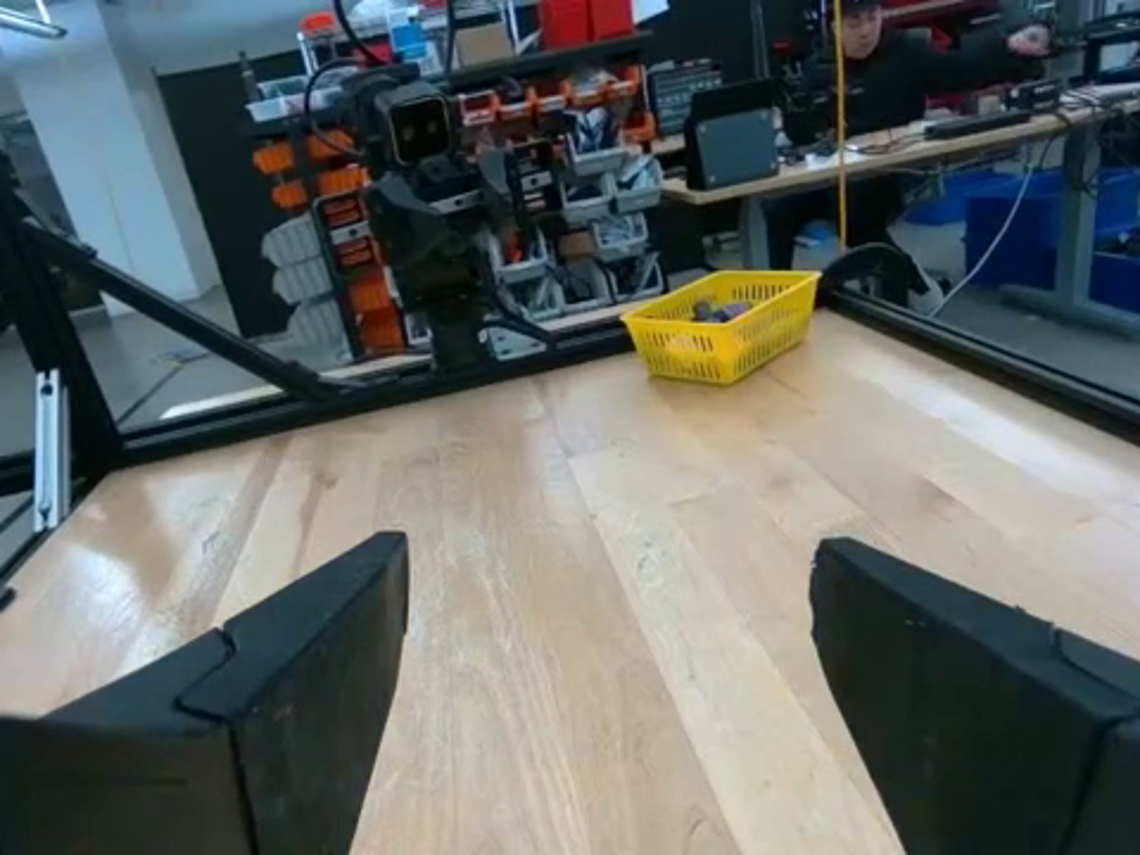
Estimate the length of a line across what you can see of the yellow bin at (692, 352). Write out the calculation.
True span ~ 16.2 cm
Edges: (646, 364), (816, 283)
Span in the image = sqrt((816 - 646)**2 + (364 - 283)**2) = 188 px
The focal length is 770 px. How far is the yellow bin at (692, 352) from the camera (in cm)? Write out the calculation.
Depth = focal length * true span / span in the image = 770 * 16.2 / 188 = 66.4 cm
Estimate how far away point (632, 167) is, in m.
2.54
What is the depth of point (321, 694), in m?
0.07
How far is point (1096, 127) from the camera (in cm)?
249.9
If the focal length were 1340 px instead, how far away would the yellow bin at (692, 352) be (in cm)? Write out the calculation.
Depth = focal length * true span / span in the image = 1340 * 16.2 / 188 = 115.5 cm
